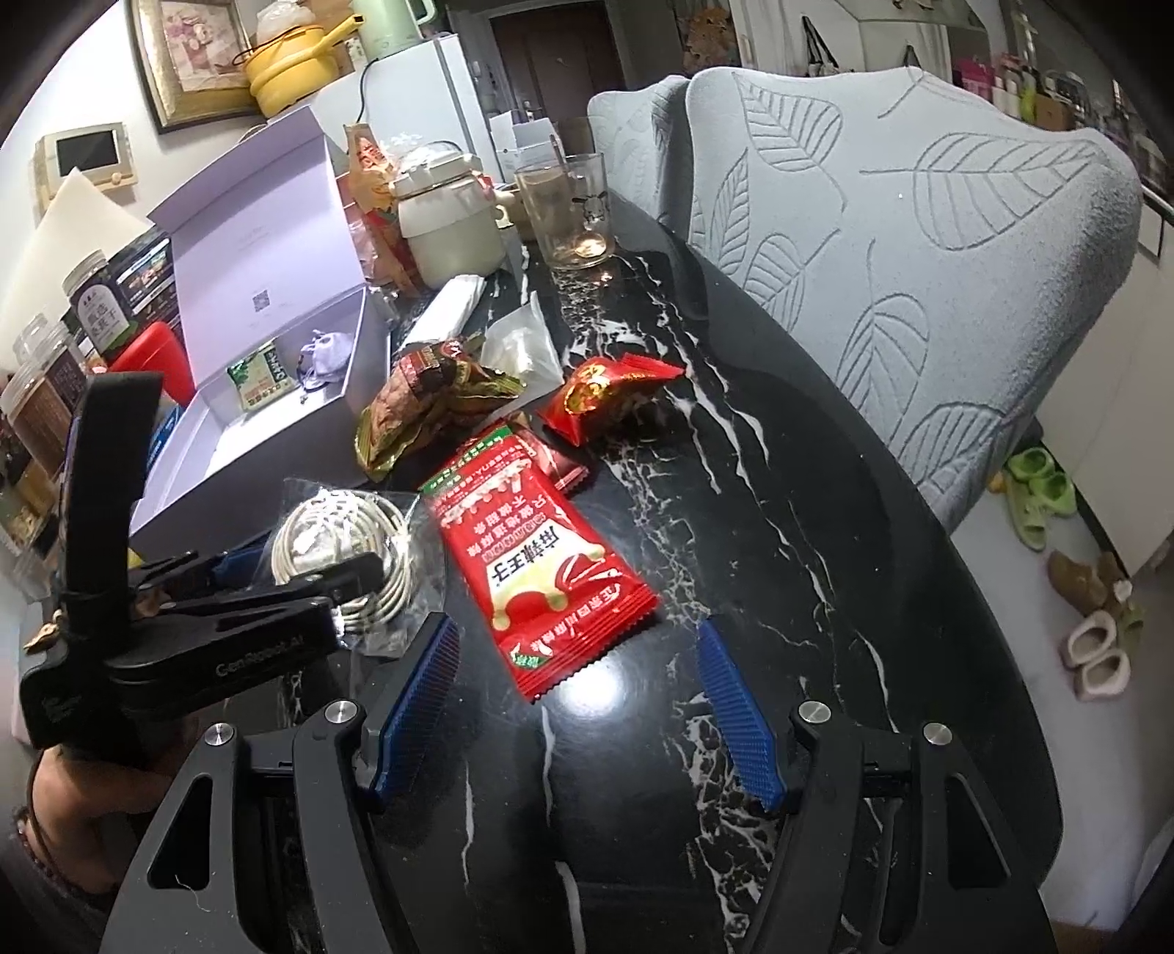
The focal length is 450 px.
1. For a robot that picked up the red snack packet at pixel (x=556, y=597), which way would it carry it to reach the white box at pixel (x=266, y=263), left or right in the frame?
left
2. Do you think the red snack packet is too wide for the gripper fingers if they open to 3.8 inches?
no
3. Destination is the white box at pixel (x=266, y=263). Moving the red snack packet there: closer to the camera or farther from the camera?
farther
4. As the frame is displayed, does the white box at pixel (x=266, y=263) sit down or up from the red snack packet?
up
